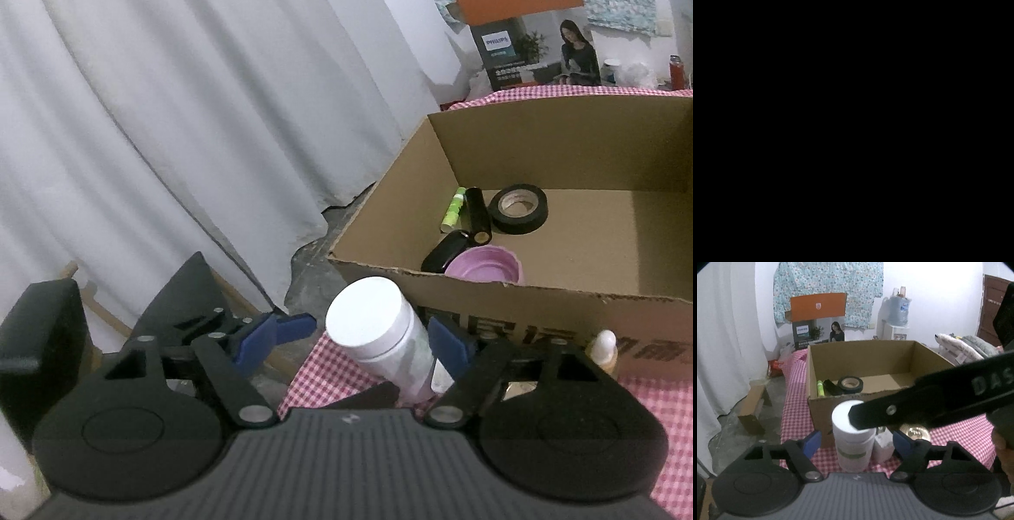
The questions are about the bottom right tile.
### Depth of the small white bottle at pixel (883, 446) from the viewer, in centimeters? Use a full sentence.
The small white bottle at pixel (883, 446) is at a depth of 18.9 centimeters.

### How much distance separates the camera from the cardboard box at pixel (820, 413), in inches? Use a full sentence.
The cardboard box at pixel (820, 413) has a depth from the camera of 7.7 inches.

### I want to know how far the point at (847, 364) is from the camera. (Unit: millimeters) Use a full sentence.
Relative to the camera, the point at (847, 364) sits at a depth of 404 millimeters.

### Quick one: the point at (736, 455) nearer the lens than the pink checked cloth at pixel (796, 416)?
no

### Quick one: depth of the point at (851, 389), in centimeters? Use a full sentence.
Relative to the camera, the point at (851, 389) sits at a depth of 34.4 centimeters.

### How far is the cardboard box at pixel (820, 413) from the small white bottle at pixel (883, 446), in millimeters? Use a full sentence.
The vector from the cardboard box at pixel (820, 413) to the small white bottle at pixel (883, 446) has a length of 96 millimeters.

